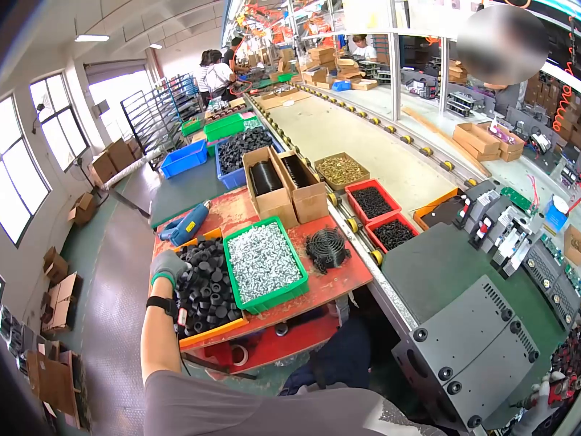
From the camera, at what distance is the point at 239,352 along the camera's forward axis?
797 millimetres

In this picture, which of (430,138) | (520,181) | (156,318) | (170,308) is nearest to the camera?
(156,318)

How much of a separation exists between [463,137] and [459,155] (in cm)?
9.5

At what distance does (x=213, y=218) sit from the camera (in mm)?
833

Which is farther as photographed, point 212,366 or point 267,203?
point 212,366

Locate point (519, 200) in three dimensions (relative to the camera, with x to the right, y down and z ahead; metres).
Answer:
(0.717, -0.057, 0.415)

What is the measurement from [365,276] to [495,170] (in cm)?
80.6

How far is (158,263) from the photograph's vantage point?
42.7 cm

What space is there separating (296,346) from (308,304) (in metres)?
0.45

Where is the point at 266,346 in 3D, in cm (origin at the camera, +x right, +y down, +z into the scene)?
(-11.4, 54.0, 82.8)

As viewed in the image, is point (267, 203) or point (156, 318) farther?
point (267, 203)

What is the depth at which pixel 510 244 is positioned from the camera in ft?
1.22

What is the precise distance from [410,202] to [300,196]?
0.44m

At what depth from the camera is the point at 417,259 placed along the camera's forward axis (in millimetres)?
489

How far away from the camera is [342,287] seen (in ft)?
1.71

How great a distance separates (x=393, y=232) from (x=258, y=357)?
2.410ft

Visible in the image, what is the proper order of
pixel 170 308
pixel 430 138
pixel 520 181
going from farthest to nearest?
pixel 430 138 → pixel 520 181 → pixel 170 308

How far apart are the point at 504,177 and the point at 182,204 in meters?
1.47

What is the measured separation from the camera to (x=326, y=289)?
0.52 meters

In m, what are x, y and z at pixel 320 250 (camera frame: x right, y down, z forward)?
(0.075, 0.081, 0.546)

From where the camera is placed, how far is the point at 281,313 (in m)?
0.51

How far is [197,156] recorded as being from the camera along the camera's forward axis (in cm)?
113.2

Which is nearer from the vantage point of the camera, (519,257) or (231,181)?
(519,257)
